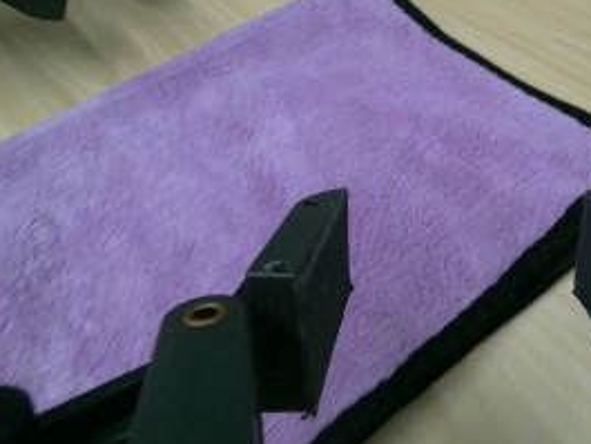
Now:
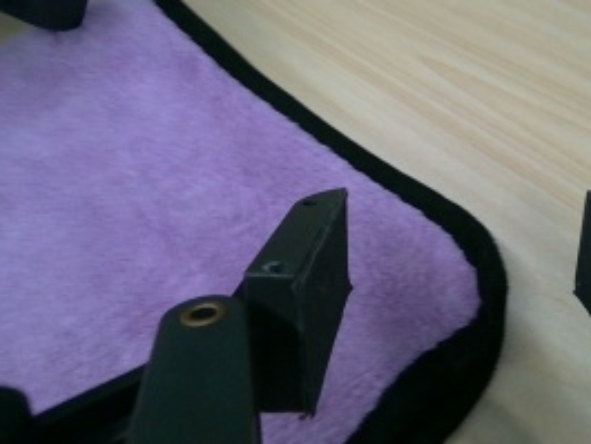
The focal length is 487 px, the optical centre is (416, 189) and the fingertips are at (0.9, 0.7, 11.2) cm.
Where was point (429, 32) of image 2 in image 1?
[557, 24]
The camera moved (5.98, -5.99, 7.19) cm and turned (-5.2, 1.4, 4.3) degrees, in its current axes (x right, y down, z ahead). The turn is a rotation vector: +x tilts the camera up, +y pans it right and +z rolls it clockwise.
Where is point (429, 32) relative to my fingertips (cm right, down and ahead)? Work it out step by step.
In image 1: (557, 24)
Lens distortion: small
Corrected for the turn = (557, 24) rotated by (5.2, -1.4, -4.3) degrees = (534, -36)
Shift in x = 534 − 429 = 105 px
Pixels from centre = 534 − 416 = 118 px
Depth = (focal length × move right − pixels from centre × move ahead) / shift = (487 × 5.98 − 118 × 7.19) / 105 = (2912.26 − 848.42) / 105 = 2063.84 / 105 = 19.7 cm
Right of the camera = (x − centre x) × depth / focal length = (429 − 416) × 19.7 / 487 = 0.5 cm
Down from the camera = (y − centre y) × depth / focal length = (32 − 189) × 19.7 / 487 = -6.4 cm
Offset = (right, down, depth) − fingertips = (0.5, -6.4, 19.7) − (0.9, 0.7, 11.2) = (-0.4, -7.1, 8.5) cm
Is that point where the fingertips would close? no
